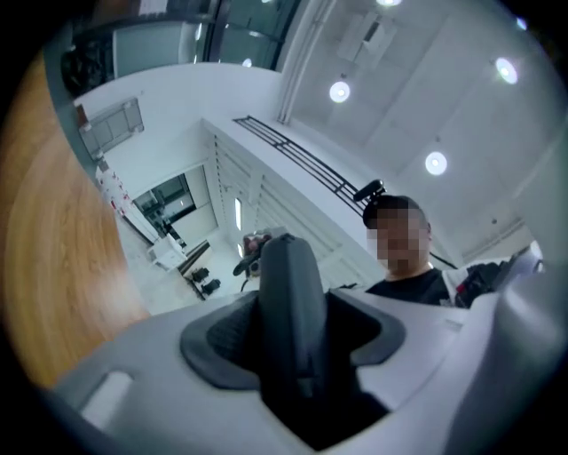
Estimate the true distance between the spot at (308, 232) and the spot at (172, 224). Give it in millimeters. 4096 mm
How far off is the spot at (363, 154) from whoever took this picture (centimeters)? 339.4 cm
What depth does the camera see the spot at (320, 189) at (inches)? 73.2 in
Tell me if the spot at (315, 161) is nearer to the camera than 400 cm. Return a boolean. true
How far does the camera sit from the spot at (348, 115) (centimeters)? 290.6 cm
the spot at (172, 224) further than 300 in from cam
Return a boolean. false
